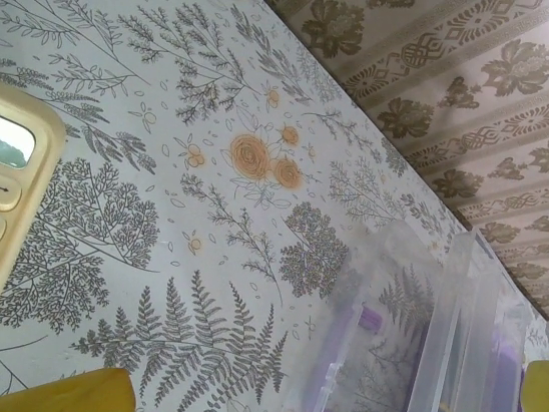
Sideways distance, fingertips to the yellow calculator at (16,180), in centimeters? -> 15.7 cm left.
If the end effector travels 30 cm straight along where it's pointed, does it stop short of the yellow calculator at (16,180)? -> No.
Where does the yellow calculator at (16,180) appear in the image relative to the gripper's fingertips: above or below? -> Above.
